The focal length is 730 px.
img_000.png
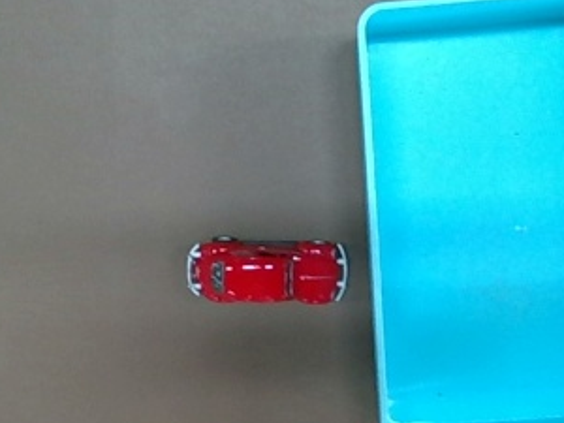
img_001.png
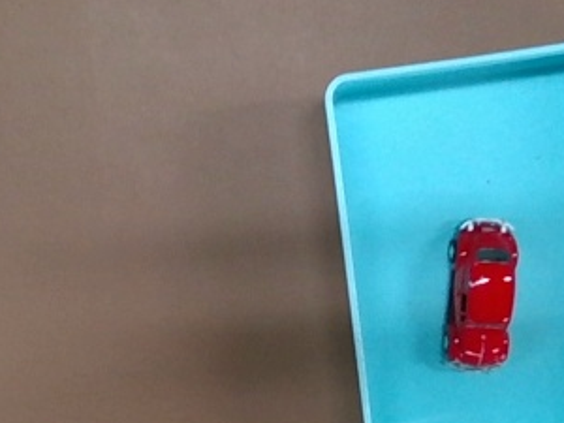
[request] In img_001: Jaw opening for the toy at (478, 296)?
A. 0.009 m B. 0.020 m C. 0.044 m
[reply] C. 0.044 m
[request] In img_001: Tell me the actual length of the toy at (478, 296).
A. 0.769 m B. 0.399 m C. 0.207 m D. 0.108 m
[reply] D. 0.108 m
